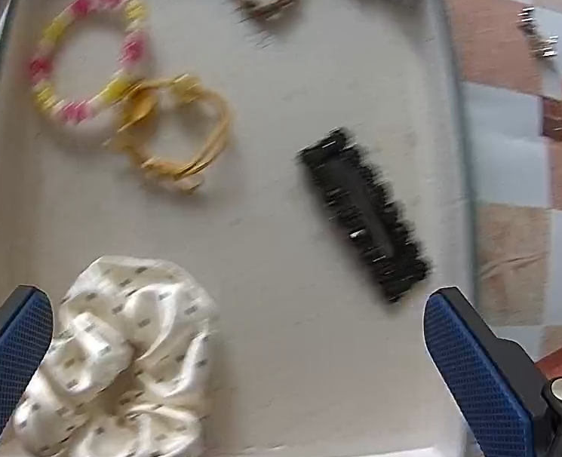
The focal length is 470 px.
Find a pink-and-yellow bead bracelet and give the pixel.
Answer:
[90, 55]

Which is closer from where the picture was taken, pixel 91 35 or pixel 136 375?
pixel 136 375

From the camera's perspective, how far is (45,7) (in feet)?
0.677

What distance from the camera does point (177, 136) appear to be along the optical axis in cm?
20.8

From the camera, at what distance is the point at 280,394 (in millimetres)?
202

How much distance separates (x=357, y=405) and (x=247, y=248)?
0.090m

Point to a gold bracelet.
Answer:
(176, 130)

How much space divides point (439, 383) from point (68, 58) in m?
0.246

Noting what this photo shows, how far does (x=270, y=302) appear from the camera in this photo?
0.672ft

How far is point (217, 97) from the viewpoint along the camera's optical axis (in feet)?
0.671

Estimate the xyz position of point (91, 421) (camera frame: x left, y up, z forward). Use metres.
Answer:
(0.071, -0.078, 0.160)

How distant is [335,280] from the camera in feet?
0.684

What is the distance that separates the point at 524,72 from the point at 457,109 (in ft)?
0.275

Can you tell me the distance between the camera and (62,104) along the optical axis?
0.643ft

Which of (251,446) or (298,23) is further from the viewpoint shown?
(298,23)

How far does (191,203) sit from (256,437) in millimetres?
112

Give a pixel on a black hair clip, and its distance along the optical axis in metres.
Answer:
(365, 217), 0.204 metres

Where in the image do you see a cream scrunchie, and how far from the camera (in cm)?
(124, 387), 17.3 cm

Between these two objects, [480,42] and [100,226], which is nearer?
[100,226]

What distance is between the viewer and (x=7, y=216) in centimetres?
18.9

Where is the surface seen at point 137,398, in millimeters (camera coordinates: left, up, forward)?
(56, -71, 176)
